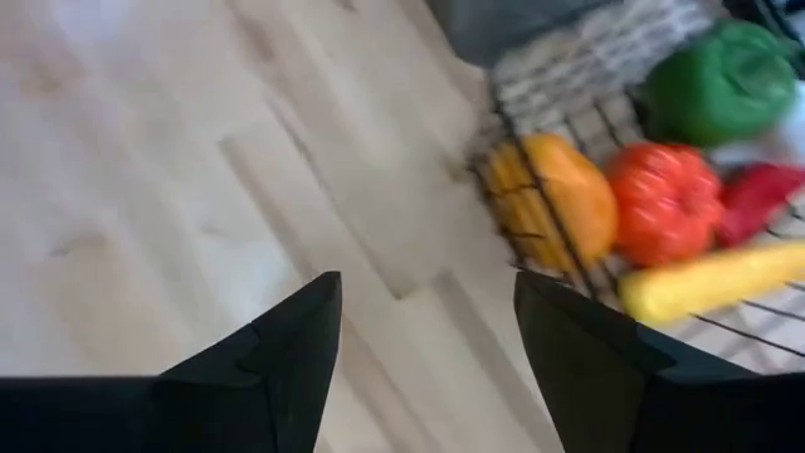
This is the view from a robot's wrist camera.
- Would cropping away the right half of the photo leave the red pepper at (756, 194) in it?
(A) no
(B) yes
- (A)
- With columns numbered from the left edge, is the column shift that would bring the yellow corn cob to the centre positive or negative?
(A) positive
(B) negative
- (B)
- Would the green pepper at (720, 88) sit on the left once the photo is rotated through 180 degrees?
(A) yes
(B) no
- (A)
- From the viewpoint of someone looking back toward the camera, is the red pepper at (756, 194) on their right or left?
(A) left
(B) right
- (A)
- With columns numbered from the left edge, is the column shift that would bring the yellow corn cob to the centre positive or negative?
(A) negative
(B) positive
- (A)
